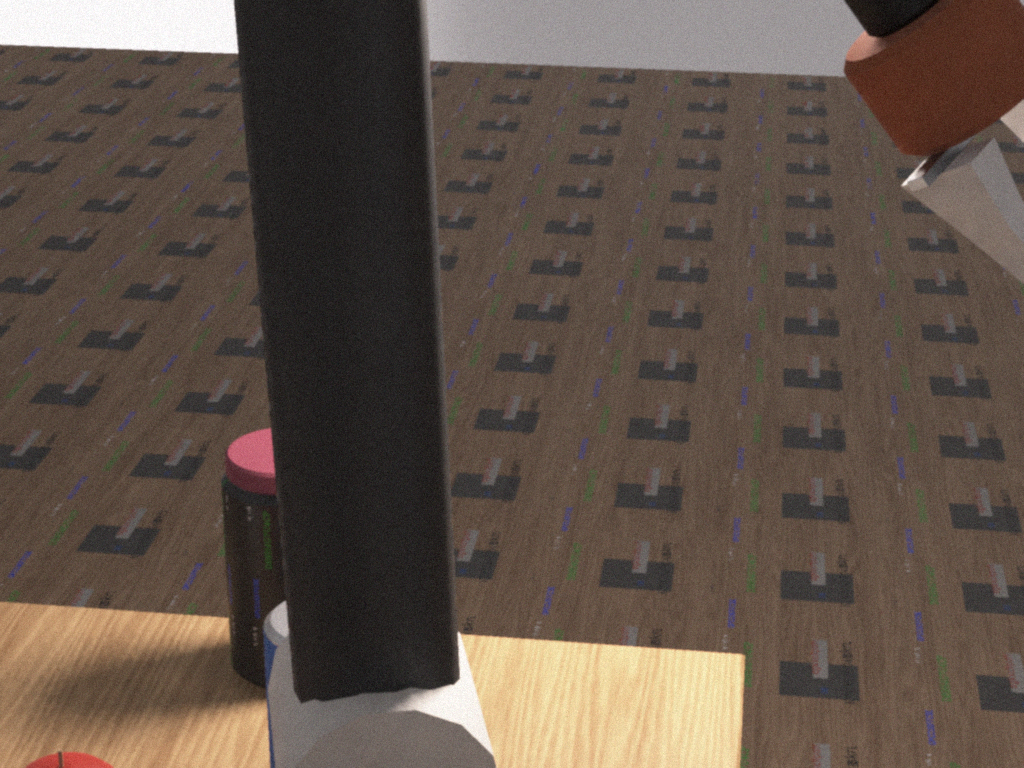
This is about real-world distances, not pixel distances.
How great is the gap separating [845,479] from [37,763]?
2.240 meters

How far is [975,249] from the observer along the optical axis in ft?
13.830

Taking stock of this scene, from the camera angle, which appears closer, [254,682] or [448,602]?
[448,602]

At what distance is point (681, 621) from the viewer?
2778 millimetres

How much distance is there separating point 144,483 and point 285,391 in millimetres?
2334

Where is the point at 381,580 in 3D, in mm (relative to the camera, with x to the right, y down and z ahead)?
(-58, 88, 908)

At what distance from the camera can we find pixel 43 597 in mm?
2827

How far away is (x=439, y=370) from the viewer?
899 mm

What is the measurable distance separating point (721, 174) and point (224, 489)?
139.50 inches

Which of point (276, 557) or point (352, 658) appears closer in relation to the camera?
point (352, 658)

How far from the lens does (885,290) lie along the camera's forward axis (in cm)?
398.6

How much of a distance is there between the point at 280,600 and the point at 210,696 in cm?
8.3

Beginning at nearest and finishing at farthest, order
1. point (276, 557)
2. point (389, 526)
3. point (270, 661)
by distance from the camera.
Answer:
point (389, 526)
point (270, 661)
point (276, 557)

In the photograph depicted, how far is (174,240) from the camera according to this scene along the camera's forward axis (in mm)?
4234

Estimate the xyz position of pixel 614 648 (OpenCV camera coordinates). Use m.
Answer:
(0.068, 0.175, 1.342)

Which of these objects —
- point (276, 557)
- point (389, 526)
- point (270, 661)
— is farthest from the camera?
point (276, 557)

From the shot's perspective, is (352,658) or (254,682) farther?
(254,682)

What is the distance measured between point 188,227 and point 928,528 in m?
1.909

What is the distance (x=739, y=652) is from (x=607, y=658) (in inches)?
55.30

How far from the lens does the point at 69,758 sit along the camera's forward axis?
1.098 metres

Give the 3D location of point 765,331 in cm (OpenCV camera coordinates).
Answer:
(47.3, -9.8, 377.9)

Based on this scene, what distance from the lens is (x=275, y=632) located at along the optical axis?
1117 millimetres

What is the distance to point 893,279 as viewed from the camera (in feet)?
13.268
